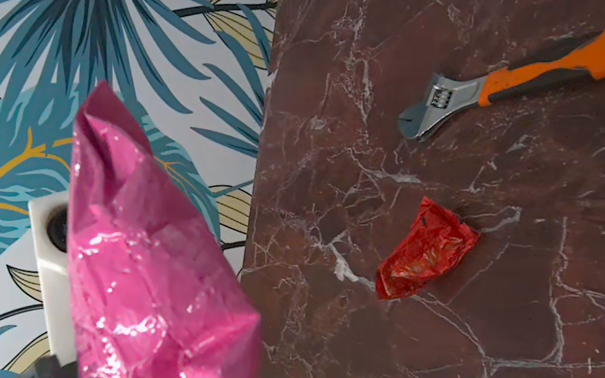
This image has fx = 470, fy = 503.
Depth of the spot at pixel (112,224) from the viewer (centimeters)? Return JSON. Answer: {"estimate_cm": 10.1}
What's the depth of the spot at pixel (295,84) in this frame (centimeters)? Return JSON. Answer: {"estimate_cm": 68.6}
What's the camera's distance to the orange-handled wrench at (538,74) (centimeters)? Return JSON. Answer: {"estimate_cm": 39.7}
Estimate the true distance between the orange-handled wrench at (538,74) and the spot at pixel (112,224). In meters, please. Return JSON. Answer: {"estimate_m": 0.367}
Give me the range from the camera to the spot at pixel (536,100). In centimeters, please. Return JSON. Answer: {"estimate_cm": 40.9}
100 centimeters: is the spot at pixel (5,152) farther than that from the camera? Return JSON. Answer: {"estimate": false}
